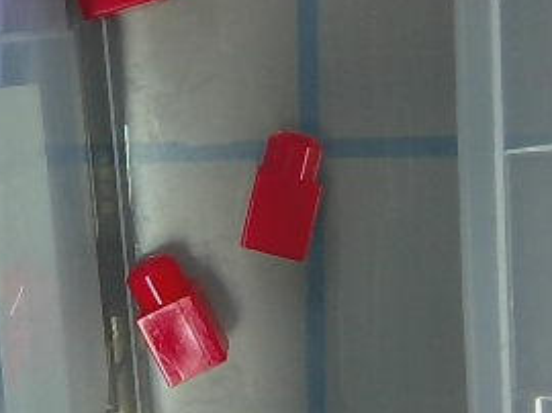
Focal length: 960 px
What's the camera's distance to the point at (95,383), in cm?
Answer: 47.6 centimetres from the camera.
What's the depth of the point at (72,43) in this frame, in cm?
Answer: It's about 45.6 centimetres away.
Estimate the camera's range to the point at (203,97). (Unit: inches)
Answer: The depth is 18.7 inches.
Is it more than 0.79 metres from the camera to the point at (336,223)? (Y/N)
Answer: N.
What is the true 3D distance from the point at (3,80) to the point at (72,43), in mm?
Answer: That's roughly 105 millimetres.
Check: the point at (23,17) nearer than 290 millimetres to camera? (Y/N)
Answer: N.
